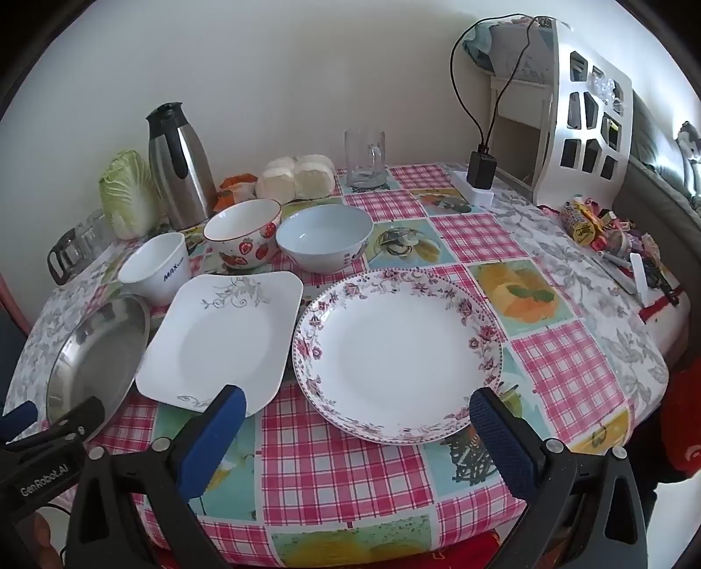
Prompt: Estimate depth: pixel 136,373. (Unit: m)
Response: 0.196 metres

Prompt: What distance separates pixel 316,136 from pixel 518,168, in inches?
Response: 24.3 inches

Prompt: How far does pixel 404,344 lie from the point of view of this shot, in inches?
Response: 9.6 inches

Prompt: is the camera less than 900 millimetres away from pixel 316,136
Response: Yes

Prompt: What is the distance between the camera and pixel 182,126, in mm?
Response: 350 millimetres

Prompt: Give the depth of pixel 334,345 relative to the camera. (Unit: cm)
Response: 24.5 centimetres

